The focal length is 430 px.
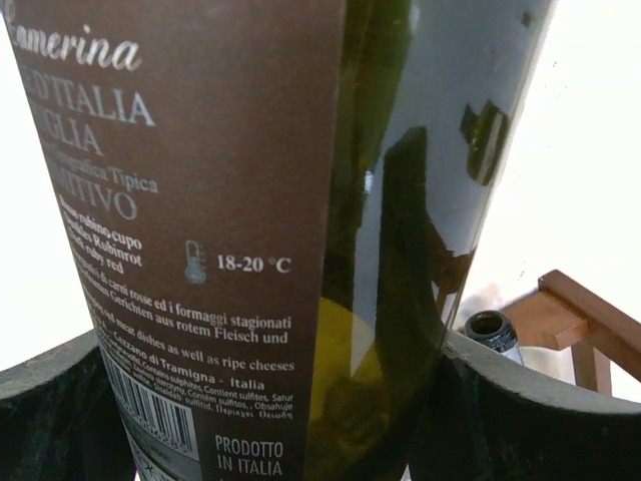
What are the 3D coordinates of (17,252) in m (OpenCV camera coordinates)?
(-0.147, 0.006, 0.198)

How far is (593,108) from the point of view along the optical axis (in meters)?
0.26

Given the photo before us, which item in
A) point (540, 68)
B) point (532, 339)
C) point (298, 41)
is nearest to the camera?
point (298, 41)

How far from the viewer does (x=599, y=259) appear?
0.32 metres

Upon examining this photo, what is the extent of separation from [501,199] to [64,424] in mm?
258

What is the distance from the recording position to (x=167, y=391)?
0.06 metres

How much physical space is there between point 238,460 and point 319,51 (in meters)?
0.06

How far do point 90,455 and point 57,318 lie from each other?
16.7cm

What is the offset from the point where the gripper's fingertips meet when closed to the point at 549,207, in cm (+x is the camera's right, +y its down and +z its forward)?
(16.0, -4.2, 13.7)

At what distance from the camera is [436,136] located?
0.05 metres

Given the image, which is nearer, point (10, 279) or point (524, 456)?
point (524, 456)

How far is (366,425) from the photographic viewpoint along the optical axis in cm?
6.8

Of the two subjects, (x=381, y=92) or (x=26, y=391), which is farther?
(x=26, y=391)

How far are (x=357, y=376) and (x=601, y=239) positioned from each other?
314mm

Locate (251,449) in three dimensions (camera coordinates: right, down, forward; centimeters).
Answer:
(-1.0, 3.1, 6.4)

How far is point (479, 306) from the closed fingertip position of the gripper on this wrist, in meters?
0.20

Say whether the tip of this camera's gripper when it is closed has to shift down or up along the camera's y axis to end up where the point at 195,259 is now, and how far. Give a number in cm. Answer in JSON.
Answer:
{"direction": "up", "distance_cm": 1.9}

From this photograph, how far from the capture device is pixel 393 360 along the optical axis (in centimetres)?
6.5

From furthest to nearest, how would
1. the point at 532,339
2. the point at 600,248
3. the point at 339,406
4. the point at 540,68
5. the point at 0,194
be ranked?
the point at 600,248 > the point at 532,339 > the point at 540,68 > the point at 0,194 > the point at 339,406

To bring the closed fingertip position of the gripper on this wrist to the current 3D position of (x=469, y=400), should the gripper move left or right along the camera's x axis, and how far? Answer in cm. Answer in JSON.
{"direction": "right", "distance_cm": 4.3}

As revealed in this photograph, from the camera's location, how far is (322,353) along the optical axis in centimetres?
5.7

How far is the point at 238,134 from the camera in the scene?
0.04 meters

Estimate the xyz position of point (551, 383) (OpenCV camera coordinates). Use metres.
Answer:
(0.041, 0.026, 0.080)

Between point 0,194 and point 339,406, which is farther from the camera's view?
point 0,194

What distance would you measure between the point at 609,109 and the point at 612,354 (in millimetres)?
145

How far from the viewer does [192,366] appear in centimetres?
5.6
